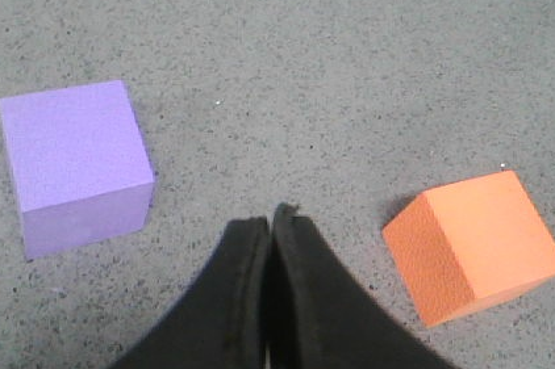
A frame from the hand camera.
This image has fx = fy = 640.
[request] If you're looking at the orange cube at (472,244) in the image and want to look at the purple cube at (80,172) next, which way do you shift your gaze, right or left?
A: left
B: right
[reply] A
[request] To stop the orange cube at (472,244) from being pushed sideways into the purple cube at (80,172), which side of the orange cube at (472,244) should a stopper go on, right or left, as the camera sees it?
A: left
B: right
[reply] A
